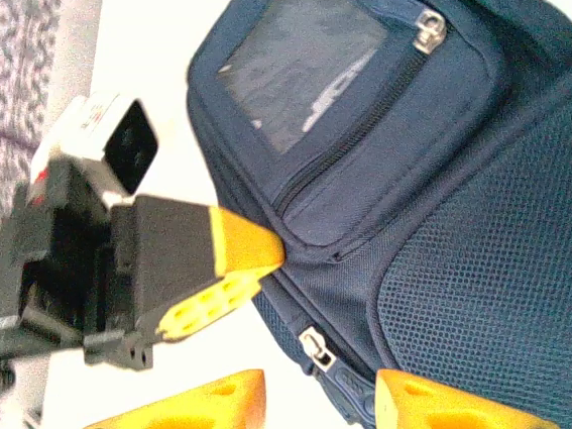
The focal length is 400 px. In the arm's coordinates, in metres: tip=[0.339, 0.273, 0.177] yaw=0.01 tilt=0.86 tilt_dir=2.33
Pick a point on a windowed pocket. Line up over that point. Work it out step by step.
Windowed pocket: pixel (339, 114)
Spot straight below the gripper: (441, 352)
Offset right in the picture ≈ -0.043 m
Offset up in the picture ≈ 0.107 m
Picture right, in the arm's axes = (cos(yaw), sin(yaw)) = (cos(0.01), sin(0.01)) = (1.000, 0.010)
Picture up, in the arm's axes = (-sin(yaw), cos(yaw)) = (-0.010, 1.000)
Move = offset right * picture right + offset up * picture up = -0.043 * (1.000, 0.010) + 0.107 * (-0.010, 1.000) = (-0.044, 0.107) m
Target = tip + move = (0.339, 0.273) + (-0.044, 0.107) = (0.295, 0.380) m
Length of the move = sqrt((-0.044)^2 + 0.107^2) = 0.116 m
Lined up before moving (within 0.02 m)? 0.116 >= 0.02, so no
